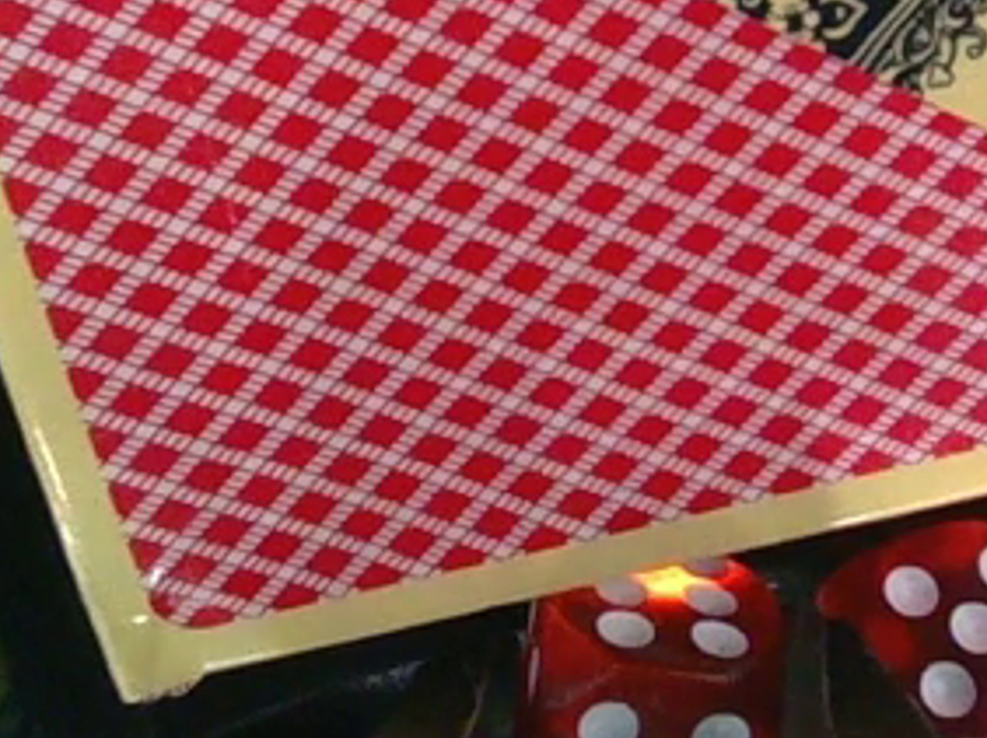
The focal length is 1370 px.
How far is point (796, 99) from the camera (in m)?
0.077
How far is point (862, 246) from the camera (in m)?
0.080
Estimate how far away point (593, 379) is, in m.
0.080
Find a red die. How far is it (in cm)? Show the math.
Position in the image: (659, 669)
Edge pixels: (523, 718), (778, 718)
Span in the image = 778 − 523 = 255 px
Actual span ≈ 1.6 cm
Depth = focal length × actual span / span in the image = 1370 × 1.6 / 255 = 8.6 cm
